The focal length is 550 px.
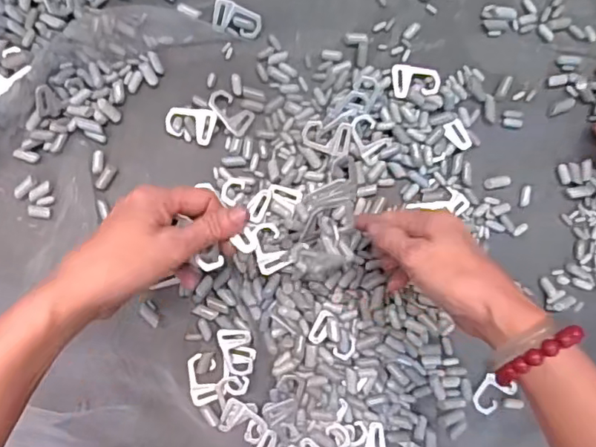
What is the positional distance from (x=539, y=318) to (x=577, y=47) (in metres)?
0.311

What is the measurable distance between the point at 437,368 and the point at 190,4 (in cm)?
38.6

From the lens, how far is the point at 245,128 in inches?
18.78

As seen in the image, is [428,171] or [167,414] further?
[428,171]

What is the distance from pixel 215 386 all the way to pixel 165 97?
255mm

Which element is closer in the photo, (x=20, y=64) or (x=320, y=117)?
(x=20, y=64)

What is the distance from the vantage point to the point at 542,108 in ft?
1.686

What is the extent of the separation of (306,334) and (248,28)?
0.875 ft

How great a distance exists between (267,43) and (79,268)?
0.271 m

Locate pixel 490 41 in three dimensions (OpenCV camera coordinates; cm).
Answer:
(17.4, -16.4, 50.5)

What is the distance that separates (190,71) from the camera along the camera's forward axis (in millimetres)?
473

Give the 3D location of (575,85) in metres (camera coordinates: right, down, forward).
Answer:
(0.253, -0.126, 0.512)

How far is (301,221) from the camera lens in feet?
1.543

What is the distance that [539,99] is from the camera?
513 mm

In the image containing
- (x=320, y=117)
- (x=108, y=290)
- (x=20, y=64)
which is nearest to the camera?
(x=108, y=290)

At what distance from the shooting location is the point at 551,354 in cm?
30.9

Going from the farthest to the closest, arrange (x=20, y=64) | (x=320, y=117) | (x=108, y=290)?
(x=320, y=117) → (x=20, y=64) → (x=108, y=290)

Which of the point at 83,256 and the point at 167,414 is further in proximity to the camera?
the point at 167,414

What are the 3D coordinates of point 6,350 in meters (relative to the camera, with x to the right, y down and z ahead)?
(-0.156, 0.068, 0.284)

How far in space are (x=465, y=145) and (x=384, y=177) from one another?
77mm

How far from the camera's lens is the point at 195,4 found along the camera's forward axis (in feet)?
1.539

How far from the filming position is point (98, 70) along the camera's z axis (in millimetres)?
455

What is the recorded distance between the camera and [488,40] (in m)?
0.505
